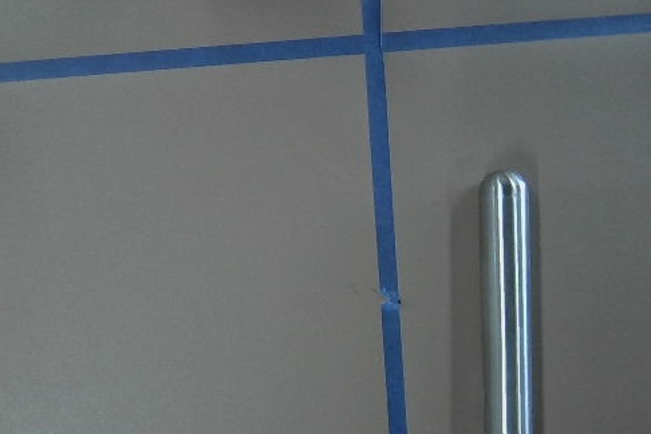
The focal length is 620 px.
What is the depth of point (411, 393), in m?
0.342
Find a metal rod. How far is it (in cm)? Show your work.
Pixel: (507, 307)
Edge pixels: (482, 340), (531, 339)
Size in the image = sqrt((531 - 482)^2 + (340 - 339)^2) = 49 px
Actual size ≈ 2.4 cm
Distance from the camera = focal length * actual size / size in the image = 620 * 2.4 / 49 = 30.4 cm
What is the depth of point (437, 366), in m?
0.340
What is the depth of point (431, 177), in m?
0.330
